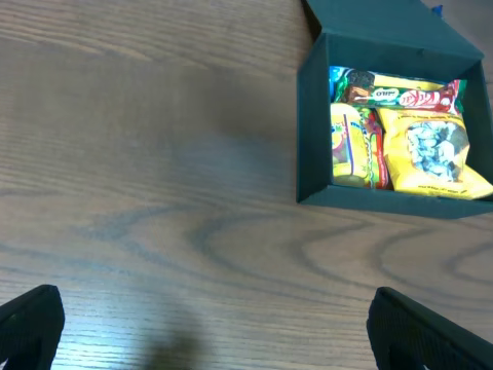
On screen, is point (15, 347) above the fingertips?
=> No.
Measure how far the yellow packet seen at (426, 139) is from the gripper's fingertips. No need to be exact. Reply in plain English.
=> Measured at the fingertips, my distance to the yellow packet seen at (426, 139) is 0.37 m.
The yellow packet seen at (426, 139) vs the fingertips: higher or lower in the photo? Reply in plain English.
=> The yellow packet seen at (426, 139) is higher in the photo.
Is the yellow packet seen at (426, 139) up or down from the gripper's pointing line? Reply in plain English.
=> To aim directly at the yellow packet seen at (426, 139), the end effector must shift, in its own frame, down.
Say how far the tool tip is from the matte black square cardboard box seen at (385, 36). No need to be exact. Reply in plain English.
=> The matte black square cardboard box lies roughly 0.41 m from the fingertips.
